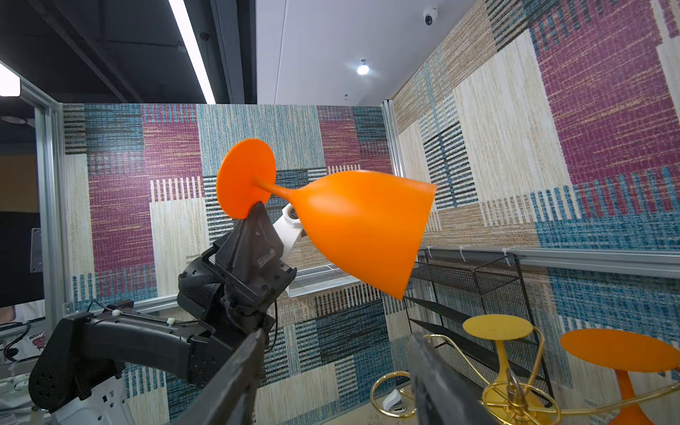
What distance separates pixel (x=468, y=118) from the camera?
24.3 inches

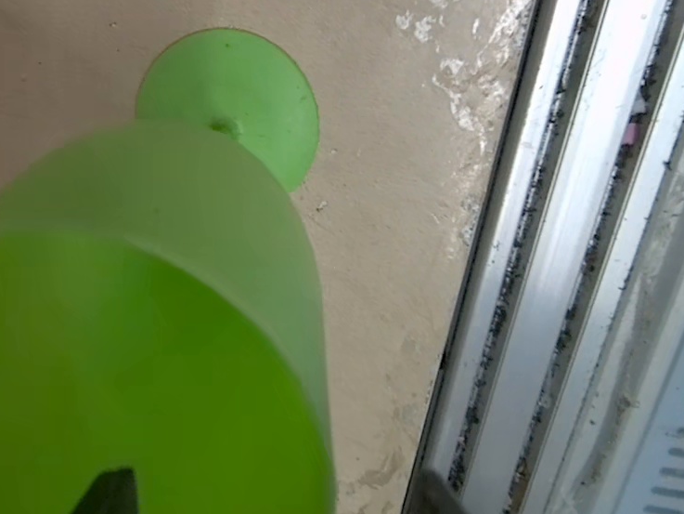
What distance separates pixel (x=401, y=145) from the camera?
9.9 inches

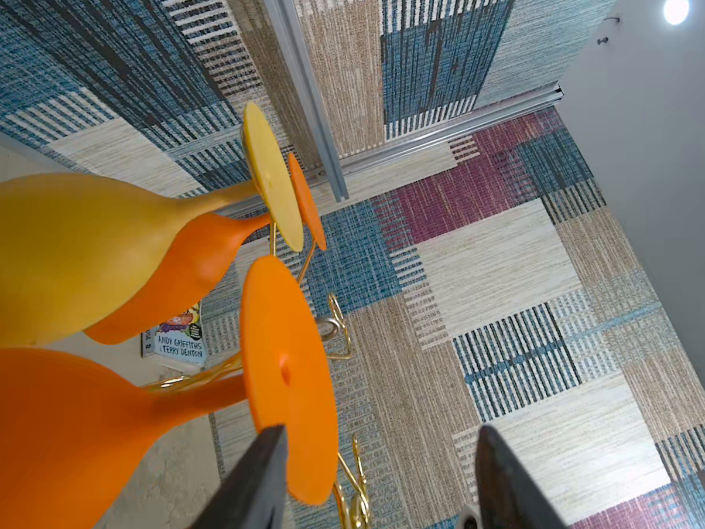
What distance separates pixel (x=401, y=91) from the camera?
27.7 inches

